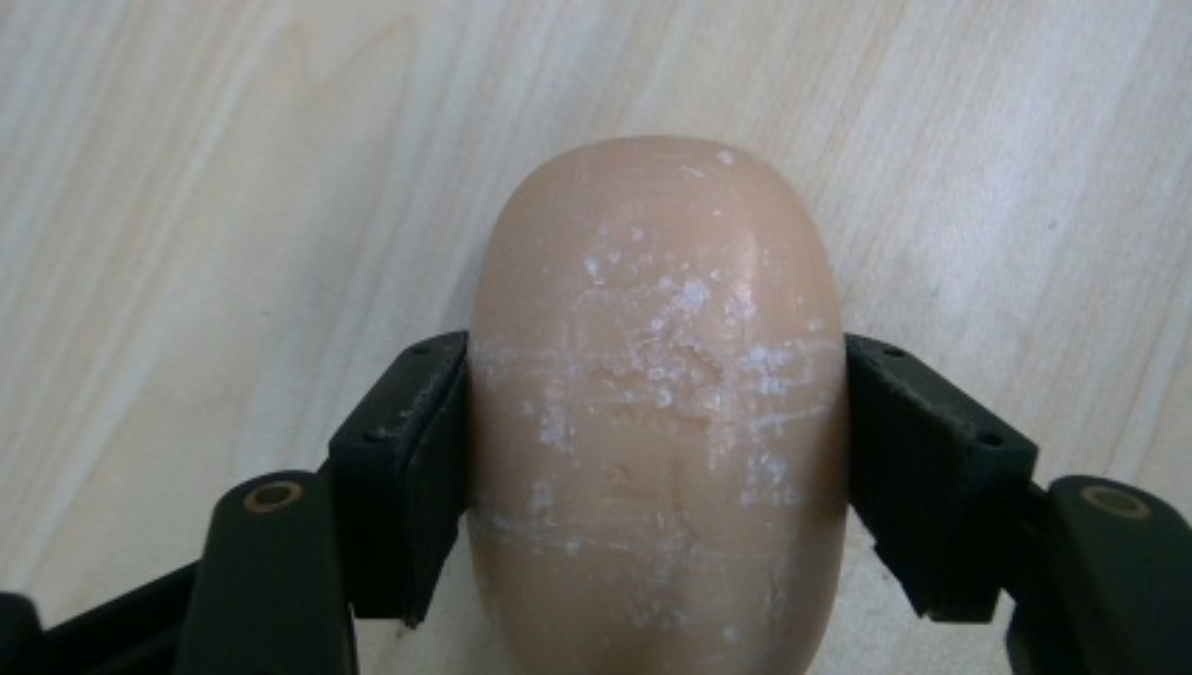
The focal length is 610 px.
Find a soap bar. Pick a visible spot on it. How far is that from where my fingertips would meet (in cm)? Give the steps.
Where the fingertips would meet: at (648, 378), depth ~ 11.4 cm
Soap bar: at (659, 406), depth ~ 7.3 cm
Forward = object depth - fingertip depth = 7.3 - 11.4 = -4.1 cm
Right of the fingertips ~ -0.2 cm
Down from the fingertips ~ 0.1 cm
Total distance = sqrt(forward**2 + right**2 + down**2) = sqrt((-4.1)**2 + (-0.2)**2 + 0.1**2) = 4.1 cm
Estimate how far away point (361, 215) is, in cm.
12.0
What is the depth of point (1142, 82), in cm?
11.0
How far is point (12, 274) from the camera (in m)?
0.125
